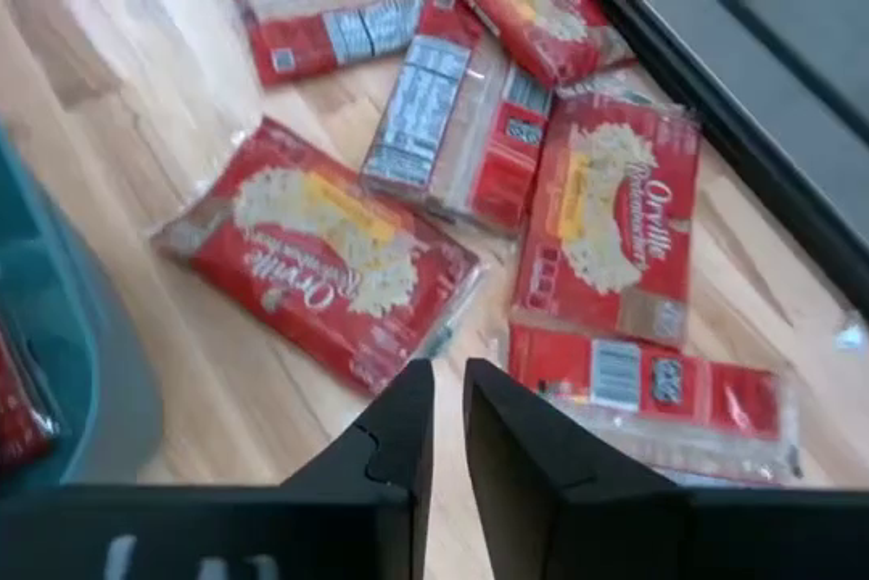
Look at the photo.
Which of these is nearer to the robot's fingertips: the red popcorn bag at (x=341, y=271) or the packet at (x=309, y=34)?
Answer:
The red popcorn bag.
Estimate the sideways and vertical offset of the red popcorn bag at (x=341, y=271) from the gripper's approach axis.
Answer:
Left 4.3 cm, then down 3.6 cm.
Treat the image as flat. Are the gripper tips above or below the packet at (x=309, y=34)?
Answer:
Below.
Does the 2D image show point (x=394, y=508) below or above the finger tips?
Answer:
Below.
